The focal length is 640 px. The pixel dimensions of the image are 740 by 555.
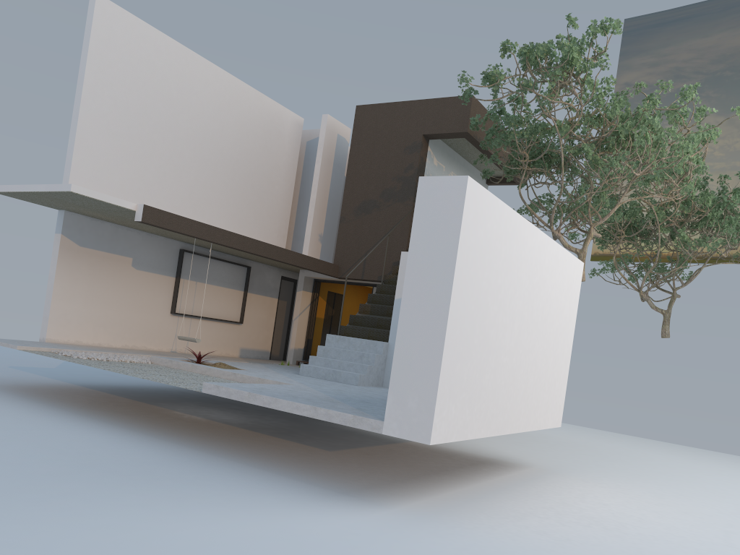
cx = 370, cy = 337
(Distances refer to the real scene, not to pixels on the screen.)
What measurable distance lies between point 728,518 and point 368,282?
8341 millimetres

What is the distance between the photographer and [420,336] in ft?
18.5

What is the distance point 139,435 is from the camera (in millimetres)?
7394

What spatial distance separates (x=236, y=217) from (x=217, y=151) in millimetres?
1416

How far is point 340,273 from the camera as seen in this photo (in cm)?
1371

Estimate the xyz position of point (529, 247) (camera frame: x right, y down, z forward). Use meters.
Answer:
(1.76, -1.00, 7.07)

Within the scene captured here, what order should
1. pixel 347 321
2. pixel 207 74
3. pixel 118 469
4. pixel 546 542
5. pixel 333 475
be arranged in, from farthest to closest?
pixel 347 321 > pixel 207 74 > pixel 333 475 > pixel 118 469 > pixel 546 542

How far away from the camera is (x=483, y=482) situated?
7.53 m

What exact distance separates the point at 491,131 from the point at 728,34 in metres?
15.1

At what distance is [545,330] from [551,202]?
5657mm

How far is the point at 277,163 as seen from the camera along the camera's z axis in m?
14.6

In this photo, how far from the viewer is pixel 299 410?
6.28m

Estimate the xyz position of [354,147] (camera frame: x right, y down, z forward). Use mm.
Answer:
(-336, -4105, 13781)

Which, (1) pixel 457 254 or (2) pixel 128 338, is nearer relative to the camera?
(1) pixel 457 254

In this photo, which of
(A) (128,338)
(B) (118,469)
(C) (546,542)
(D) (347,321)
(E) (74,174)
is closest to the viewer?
(C) (546,542)

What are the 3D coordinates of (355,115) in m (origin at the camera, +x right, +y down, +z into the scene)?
(-0.31, -4.81, 13.83)

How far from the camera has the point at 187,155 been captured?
1242cm

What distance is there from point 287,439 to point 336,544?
4.19 meters

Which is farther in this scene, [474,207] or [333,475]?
[333,475]

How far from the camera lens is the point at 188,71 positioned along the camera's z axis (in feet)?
40.0

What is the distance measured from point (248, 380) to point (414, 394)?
380cm

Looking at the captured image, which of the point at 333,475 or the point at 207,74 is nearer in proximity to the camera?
the point at 333,475

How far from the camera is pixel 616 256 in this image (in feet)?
73.8
